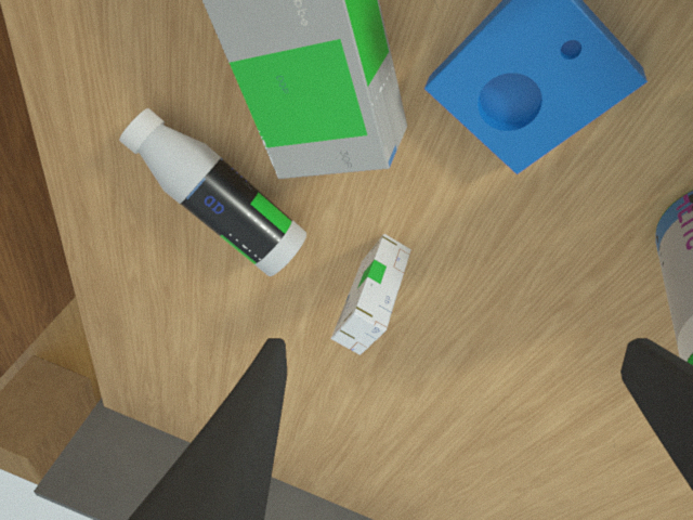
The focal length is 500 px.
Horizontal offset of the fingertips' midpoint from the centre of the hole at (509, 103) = 1.9 centimetres
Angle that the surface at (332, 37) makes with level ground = 0 degrees
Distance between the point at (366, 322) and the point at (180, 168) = 16.2 centimetres
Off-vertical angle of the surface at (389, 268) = 0 degrees
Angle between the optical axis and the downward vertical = 47 degrees
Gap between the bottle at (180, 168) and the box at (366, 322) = 4.9 centimetres
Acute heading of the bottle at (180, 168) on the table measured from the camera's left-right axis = 42 degrees
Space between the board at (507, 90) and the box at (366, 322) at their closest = 10.7 centimetres
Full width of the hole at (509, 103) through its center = 3.2 centimetres
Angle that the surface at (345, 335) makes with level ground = 1 degree
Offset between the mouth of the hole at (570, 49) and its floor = 0.5 centimetres
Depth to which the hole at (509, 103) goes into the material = 0.9 centimetres
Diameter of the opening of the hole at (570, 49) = 0.9 centimetres
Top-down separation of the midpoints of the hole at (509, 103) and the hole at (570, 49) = 3.7 centimetres
